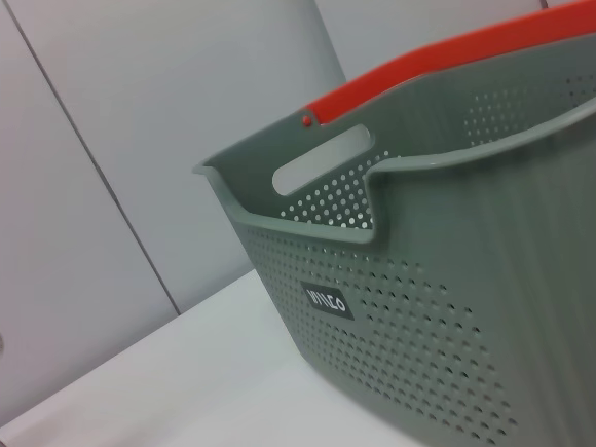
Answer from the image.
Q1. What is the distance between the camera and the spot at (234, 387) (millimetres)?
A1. 560

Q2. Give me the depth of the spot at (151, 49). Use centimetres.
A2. 76.2

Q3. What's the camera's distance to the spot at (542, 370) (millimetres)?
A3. 253

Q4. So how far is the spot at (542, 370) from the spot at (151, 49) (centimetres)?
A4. 63.9

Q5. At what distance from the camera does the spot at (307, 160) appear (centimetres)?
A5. 86.9

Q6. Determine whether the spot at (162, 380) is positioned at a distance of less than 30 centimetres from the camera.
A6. no

